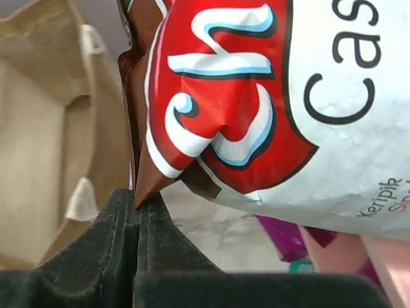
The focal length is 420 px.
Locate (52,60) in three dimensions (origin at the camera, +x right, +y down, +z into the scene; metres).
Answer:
(-0.200, -0.123, 0.521)

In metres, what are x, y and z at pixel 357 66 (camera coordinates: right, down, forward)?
(0.043, -0.025, 0.123)

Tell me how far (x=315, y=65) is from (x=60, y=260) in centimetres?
8.6

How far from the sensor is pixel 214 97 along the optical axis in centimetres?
11.6

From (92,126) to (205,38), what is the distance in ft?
0.86

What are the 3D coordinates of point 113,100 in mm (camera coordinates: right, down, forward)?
(-95, -55, 421)

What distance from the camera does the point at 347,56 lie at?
0.404 ft

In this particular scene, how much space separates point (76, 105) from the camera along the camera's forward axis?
2.127ft

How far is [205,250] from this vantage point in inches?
22.15

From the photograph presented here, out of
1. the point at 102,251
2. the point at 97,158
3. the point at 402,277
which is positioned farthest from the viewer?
the point at 97,158

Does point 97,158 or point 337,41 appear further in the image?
point 97,158

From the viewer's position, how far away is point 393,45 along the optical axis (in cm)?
12.6

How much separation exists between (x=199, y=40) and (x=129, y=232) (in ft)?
0.19

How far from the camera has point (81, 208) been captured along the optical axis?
1.095ft

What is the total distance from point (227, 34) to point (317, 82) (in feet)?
0.10

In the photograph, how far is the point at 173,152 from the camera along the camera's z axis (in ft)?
0.37

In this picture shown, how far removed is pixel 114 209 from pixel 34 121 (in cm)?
53.2

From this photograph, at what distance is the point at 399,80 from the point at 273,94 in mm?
36

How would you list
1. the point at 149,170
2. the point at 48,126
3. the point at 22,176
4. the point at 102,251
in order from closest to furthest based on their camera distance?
1. the point at 102,251
2. the point at 149,170
3. the point at 22,176
4. the point at 48,126

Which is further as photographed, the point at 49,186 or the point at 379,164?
the point at 49,186

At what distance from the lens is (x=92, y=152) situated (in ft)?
1.16

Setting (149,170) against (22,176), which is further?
(22,176)

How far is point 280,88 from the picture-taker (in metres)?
0.12
